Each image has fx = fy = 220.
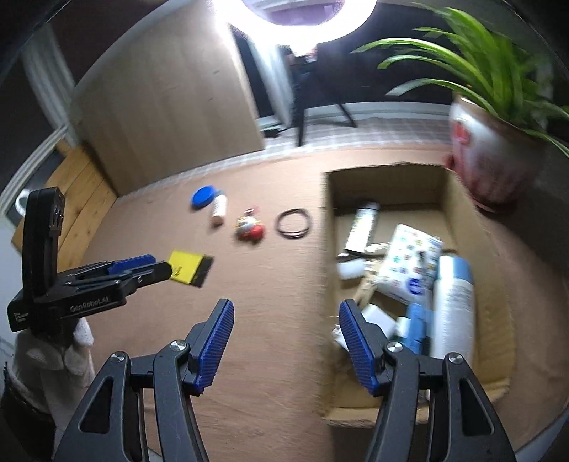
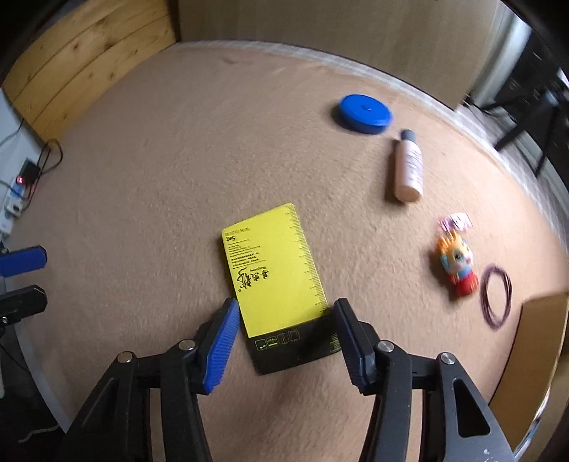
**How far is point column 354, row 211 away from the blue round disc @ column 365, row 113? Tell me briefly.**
Straight line: 98 millimetres.

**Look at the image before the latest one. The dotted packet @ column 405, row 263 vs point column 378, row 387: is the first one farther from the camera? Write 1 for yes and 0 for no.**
1

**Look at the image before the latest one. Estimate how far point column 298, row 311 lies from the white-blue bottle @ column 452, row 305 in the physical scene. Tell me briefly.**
159 millimetres or so.

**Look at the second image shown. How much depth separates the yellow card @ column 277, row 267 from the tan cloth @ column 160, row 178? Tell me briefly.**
It's 29 millimetres farther away.

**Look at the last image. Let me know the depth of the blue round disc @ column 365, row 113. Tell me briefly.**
It's 159 millimetres away.

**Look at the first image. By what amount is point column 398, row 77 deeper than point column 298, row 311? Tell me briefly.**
Estimated 145 millimetres.

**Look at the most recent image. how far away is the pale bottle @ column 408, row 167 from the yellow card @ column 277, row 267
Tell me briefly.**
The distance is about 116 millimetres.

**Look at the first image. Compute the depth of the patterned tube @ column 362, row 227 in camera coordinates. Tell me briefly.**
The depth is 248 millimetres.

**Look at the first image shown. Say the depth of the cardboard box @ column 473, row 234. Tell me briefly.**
I'd say 172 millimetres.

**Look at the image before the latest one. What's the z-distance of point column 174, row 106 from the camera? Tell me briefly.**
Point column 174, row 106 sits about 383 millimetres away.

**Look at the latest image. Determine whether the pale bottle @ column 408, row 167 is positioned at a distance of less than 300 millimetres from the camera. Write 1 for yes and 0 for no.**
1

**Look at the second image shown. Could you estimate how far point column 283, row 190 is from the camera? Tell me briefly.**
It's 149 millimetres away.

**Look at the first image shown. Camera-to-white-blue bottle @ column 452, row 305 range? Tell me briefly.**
Its depth is about 151 millimetres.

